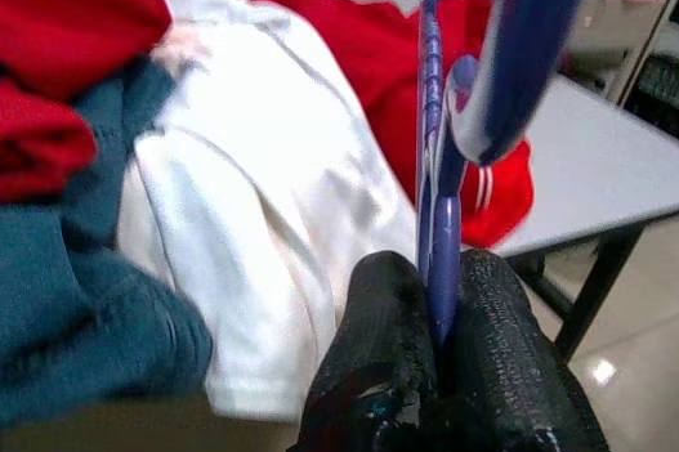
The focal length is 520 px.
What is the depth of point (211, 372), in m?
0.241
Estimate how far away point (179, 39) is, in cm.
35.0
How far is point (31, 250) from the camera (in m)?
0.194
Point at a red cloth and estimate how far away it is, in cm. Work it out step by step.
Location: (35, 141)
Opposite edges: (37, 97), (37, 196)
Apparent span = 196 − 97 = 99 px
Actual span ≈ 4.2 cm
Distance from the camera = focal length × actual span ÷ apparent span = 520 × 4.2 ÷ 99 = 22.1 cm
